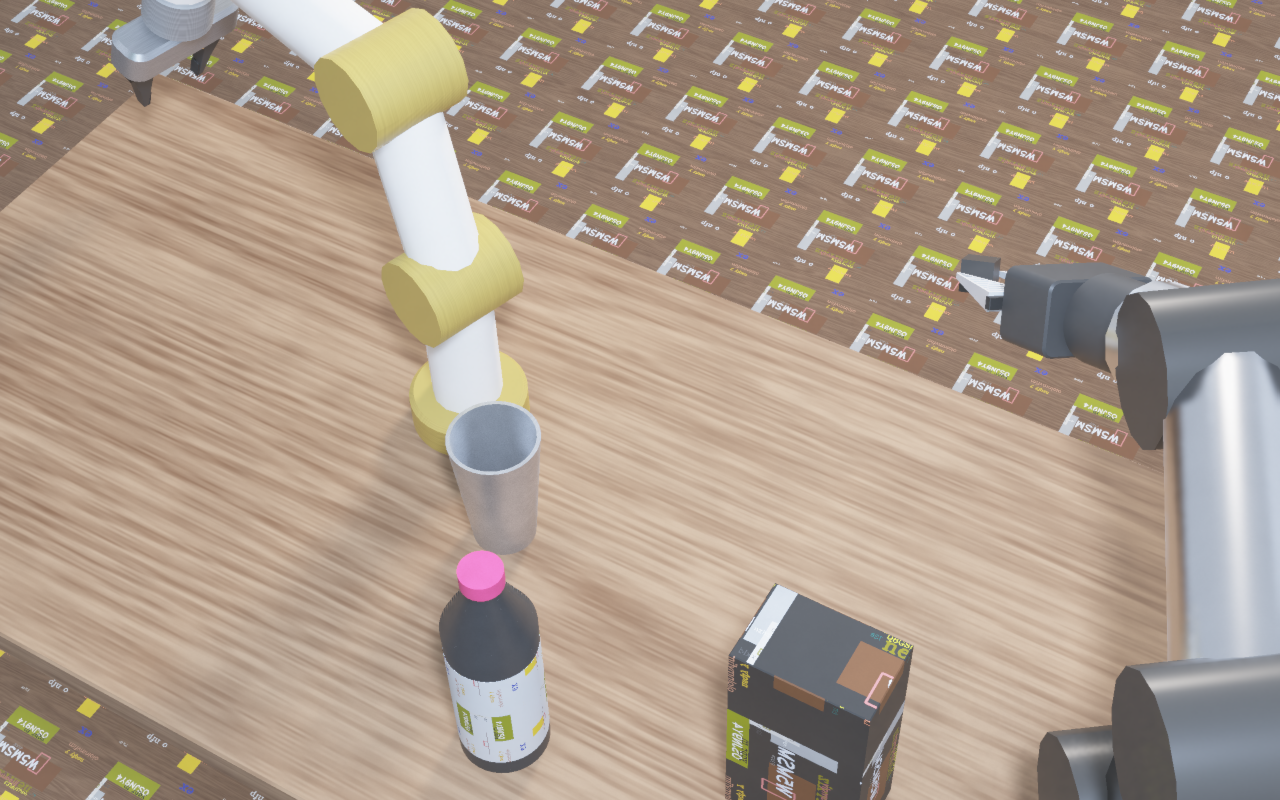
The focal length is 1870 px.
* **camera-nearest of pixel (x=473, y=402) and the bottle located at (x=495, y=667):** bottle located at (x=495, y=667)
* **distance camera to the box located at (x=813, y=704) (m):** 1.14
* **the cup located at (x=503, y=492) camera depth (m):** 1.36
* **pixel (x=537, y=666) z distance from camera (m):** 1.24
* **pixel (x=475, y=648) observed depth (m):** 1.20
